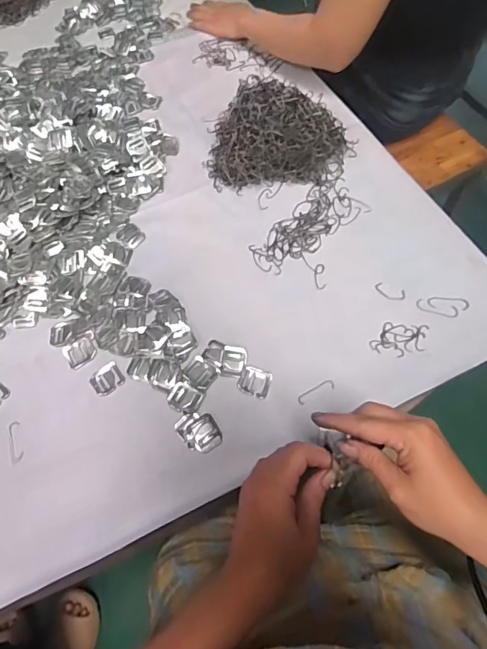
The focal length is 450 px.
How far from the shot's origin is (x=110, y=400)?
52.2 cm

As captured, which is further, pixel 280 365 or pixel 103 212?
pixel 103 212

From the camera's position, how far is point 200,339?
0.545m

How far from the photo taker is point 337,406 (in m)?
0.510

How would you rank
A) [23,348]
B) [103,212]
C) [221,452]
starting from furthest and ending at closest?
[103,212] → [23,348] → [221,452]

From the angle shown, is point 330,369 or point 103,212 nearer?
point 330,369

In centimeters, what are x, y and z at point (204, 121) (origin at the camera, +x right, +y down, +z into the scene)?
(-6.5, -33.3, 70.0)

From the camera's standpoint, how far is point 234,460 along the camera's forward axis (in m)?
0.492

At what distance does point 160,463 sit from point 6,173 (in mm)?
433

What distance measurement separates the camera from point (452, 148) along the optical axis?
894 mm

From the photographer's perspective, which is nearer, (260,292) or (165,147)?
(260,292)

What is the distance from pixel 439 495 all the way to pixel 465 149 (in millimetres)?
782

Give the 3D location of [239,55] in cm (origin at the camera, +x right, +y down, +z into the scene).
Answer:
(-0.9, -48.9, 76.6)

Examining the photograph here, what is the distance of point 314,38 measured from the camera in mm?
646

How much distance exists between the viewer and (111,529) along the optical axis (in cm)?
47.5

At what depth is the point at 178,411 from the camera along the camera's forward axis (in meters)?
0.509

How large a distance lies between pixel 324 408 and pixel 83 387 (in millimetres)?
272

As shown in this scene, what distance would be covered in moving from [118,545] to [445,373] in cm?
38.7

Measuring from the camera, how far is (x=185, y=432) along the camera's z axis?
0.501 m

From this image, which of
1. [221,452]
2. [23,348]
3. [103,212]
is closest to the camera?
[221,452]

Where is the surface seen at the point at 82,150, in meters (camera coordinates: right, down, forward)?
(-0.235, -0.254, 0.619)

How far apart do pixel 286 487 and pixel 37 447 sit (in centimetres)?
29.3

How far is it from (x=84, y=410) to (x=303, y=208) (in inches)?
15.14
